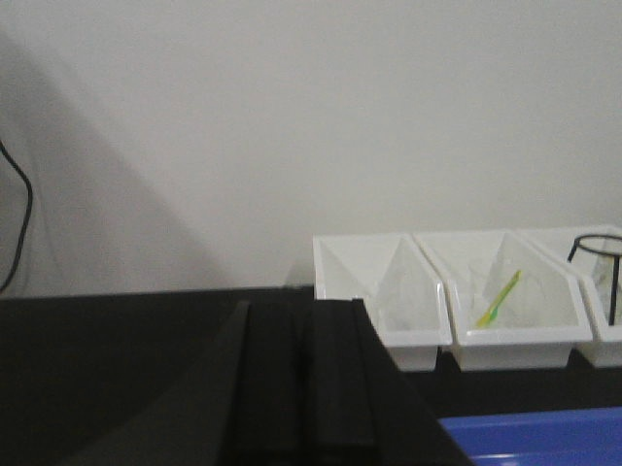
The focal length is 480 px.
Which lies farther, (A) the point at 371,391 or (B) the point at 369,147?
(B) the point at 369,147

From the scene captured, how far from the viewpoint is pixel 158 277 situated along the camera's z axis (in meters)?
0.839

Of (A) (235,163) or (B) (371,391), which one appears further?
(A) (235,163)

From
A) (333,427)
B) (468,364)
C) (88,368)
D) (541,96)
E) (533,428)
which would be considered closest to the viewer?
(333,427)

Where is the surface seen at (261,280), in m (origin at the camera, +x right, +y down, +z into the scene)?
(-0.066, 0.118, 0.840)

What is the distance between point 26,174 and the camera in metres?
0.785

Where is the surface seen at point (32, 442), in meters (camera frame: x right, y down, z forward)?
(-0.284, 0.244, 0.508)

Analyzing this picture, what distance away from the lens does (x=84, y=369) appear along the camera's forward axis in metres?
0.630

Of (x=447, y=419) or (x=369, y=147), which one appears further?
(x=369, y=147)

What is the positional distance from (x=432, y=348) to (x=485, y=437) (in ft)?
0.422

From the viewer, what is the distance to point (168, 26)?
2.370 ft

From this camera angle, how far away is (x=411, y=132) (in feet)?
2.505

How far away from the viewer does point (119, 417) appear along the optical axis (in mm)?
535

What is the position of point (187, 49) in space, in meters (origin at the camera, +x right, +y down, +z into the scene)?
(-0.172, -0.251, 0.732)

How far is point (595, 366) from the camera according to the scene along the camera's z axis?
0.575 meters

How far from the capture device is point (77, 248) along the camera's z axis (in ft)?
2.700

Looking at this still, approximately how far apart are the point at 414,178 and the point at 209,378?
73.6 centimetres

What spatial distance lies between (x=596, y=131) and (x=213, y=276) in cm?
67.5

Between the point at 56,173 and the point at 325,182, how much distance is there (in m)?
0.441

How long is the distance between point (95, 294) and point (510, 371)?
2.199 ft

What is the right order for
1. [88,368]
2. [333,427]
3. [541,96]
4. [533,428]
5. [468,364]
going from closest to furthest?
[333,427], [533,428], [468,364], [88,368], [541,96]

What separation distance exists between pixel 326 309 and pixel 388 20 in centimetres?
69.7

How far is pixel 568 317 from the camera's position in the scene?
565mm
